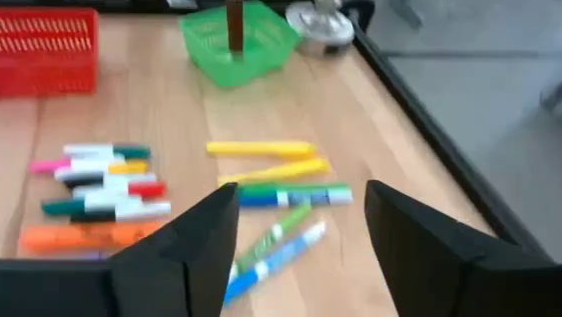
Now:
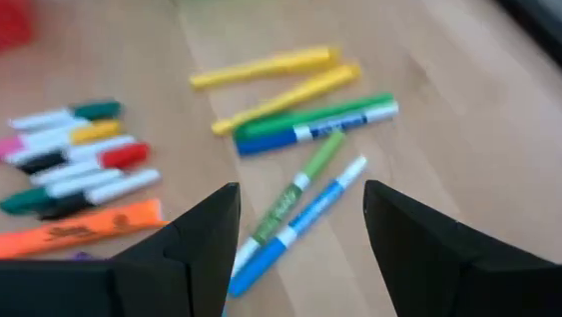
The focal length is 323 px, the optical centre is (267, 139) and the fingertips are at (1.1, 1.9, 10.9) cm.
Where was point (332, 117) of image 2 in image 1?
[305, 190]
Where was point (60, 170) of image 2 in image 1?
[94, 189]
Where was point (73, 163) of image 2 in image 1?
[106, 186]
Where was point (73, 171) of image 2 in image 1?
[104, 192]
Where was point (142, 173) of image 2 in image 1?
[158, 204]
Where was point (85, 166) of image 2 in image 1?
[114, 190]
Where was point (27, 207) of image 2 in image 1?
[63, 212]
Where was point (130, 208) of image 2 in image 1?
[145, 227]
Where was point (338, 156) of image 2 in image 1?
[306, 220]
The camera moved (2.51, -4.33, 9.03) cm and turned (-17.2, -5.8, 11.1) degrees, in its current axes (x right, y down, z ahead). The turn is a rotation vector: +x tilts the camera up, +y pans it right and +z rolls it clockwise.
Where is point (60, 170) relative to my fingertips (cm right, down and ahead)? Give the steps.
Same point in image 1: (94, 189)
Lens distortion: small
With the camera's turn undone = (94, 189) rotated by (17.2, 5.8, -11.1) degrees = (139, 119)
Shift in x = 139 - 60 = 79 px
Pixels from centre = 139 - 267 = -128 px
Depth = (focal length · move right - pixels from centre · move ahead) / shift = (323 · 2.51 - (-128) · 9.03) / 79 = (810.73 - (-1155.84)) / 79 = 1966.57 / 79 = 24.9 cm
Right of the camera ≈ -16.2 cm
Down from the camera ≈ 2.4 cm
Offset = (right, down, depth) - fingertips = (-16.2, 2.4, 24.9) - (1.1, 1.9, 10.9) = (-17.3, 0.5, 14.0) cm
Would the fingertips close on that exact spot? no
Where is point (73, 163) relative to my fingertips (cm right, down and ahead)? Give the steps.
Same point in image 1: (106, 186)
Lens distortion: small
With the camera's turn undone = (106, 186) rotated by (17.2, 5.8, -11.1) degrees = (149, 115)
Shift in x = 149 - 73 = 76 px
Pixels from centre = 149 - 267 = -118 px
Depth = (focal length · move right - pixels from centre · move ahead) / shift = (323 · 2.51 - (-118) · 9.03) / 76 = (810.73 - (-1065.54)) / 76 = 1876.27 / 76 = 24.7 cm
Right of the camera ≈ -15.0 cm
Down from the camera ≈ 1.9 cm
Offset = (right, down, depth) - fingertips = (-15.0, 1.9, 24.7) - (1.1, 1.9, 10.9) = (-16.1, 0.0, 13.8) cm
Would the fingertips close on that exact spot? no
